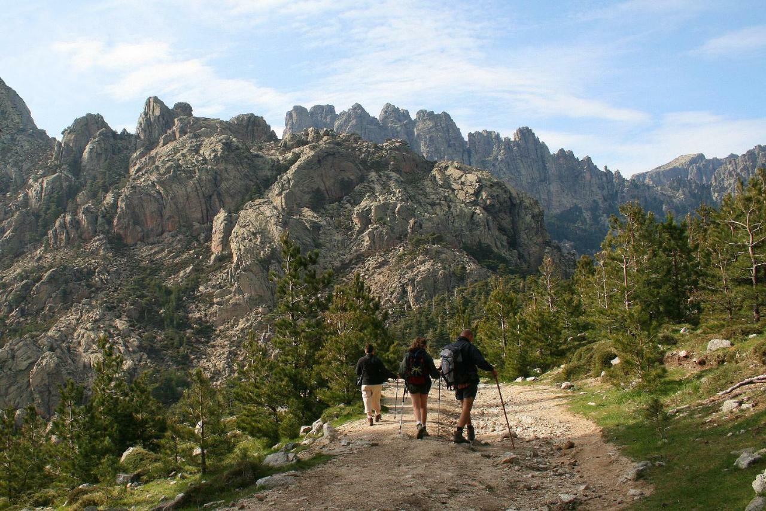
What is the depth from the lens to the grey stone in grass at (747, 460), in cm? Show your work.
Opposite edges: (736, 467), (756, 453)
Actual size across the view ≈ 34.2 cm
Size in the image = √((756 − 736)² + (467 − 453)²) = 24 px
Focal length ≈ 530 px
Distance = focal length × actual size ÷ size in the image = 530 × 34.2 ÷ 24 = 755.2 cm
